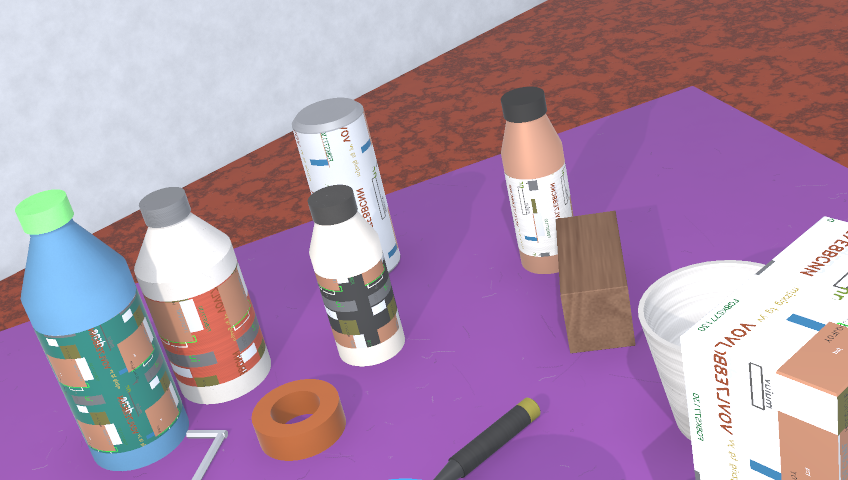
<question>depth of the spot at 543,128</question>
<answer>753 mm</answer>
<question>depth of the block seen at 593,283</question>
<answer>694 mm</answer>
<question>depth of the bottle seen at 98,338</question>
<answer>656 mm</answer>
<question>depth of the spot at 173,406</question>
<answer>710 mm</answer>
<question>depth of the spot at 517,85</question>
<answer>3287 mm</answer>
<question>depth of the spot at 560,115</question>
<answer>3046 mm</answer>
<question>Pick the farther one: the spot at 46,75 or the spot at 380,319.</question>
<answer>the spot at 46,75</answer>
